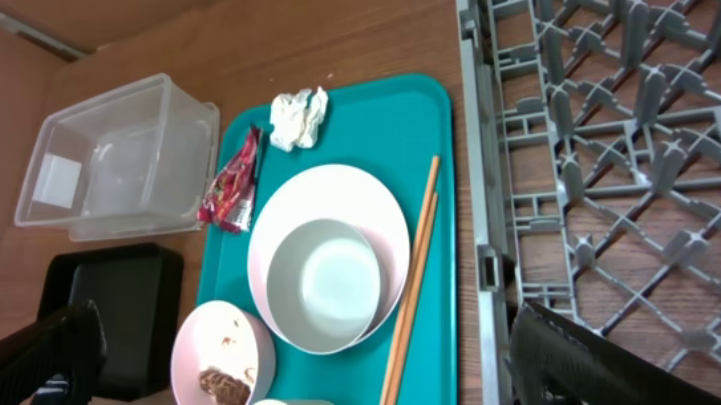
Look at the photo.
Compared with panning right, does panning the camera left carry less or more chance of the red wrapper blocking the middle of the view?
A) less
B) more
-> B)
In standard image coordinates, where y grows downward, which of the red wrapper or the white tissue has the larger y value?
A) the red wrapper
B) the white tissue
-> A)
